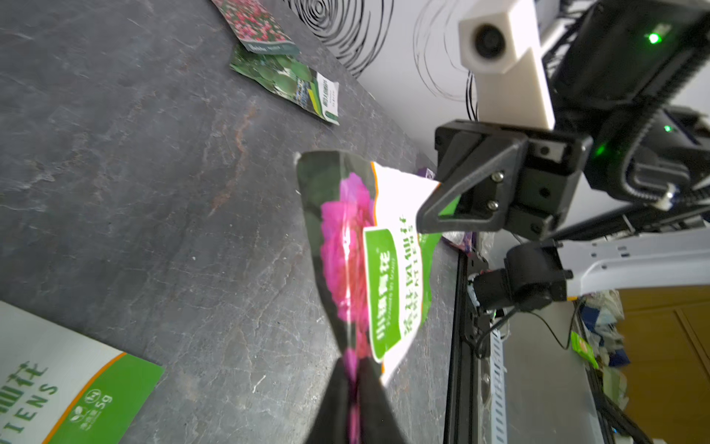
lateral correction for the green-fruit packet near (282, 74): left
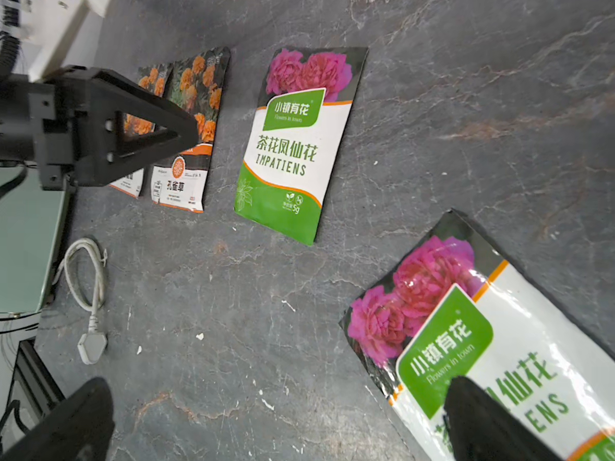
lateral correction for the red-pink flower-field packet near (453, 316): right
